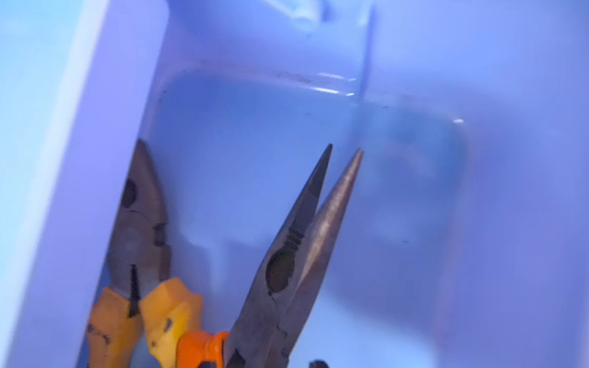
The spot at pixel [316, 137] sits 15 cm from the camera.
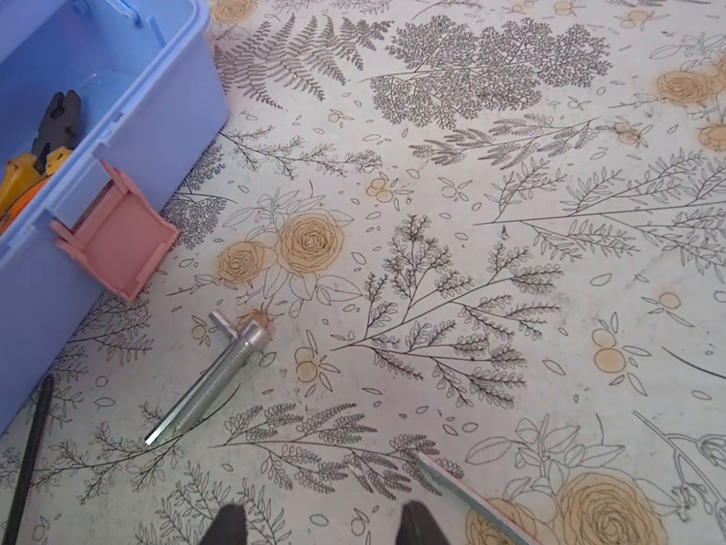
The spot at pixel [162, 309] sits 25 cm from the camera.
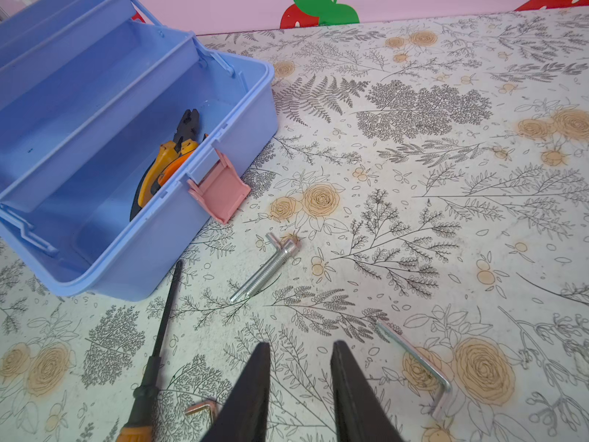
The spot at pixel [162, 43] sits 30 cm from the camera.
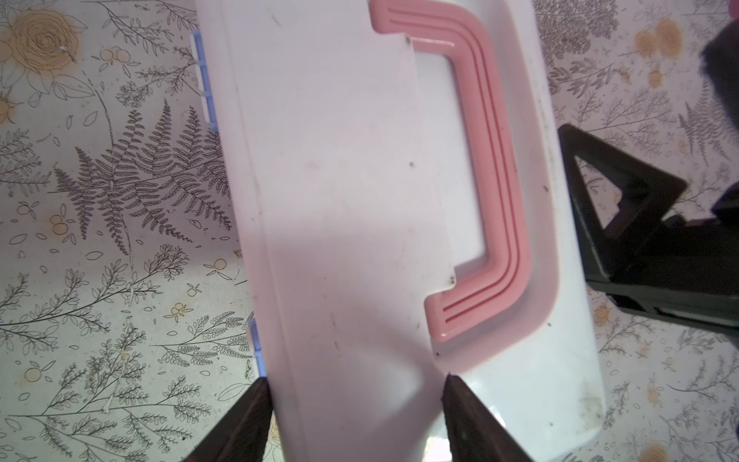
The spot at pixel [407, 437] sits 9 cm from the camera.
